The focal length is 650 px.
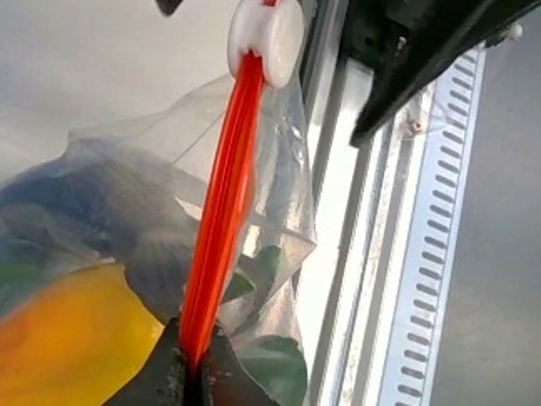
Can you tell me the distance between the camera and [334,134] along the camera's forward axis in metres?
0.428

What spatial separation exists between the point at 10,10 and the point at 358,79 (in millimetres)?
223

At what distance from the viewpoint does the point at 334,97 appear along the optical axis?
0.434m

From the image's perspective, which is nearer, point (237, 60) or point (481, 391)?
point (237, 60)

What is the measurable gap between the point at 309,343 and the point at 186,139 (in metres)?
0.140

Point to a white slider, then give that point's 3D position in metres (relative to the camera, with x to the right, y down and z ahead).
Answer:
(262, 35), at (-0.002, -0.031, 0.124)

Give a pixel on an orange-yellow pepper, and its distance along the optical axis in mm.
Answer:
(54, 353), 153 mm

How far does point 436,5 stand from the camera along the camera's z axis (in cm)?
14.0

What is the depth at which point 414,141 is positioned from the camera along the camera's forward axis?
0.458 metres

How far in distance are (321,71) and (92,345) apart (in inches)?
12.31

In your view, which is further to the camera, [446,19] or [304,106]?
[304,106]

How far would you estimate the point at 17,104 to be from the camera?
0.334 m

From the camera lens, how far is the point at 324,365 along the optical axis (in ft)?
1.271

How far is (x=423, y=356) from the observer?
42.3cm

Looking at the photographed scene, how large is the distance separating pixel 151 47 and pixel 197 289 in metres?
0.280

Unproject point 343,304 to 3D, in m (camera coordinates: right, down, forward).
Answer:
(0.044, 0.063, 0.403)

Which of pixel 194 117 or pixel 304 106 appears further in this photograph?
pixel 304 106

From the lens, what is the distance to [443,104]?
0.477 metres

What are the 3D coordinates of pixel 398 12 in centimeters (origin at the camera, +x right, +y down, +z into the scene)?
(8.4, -12.6, 45.8)
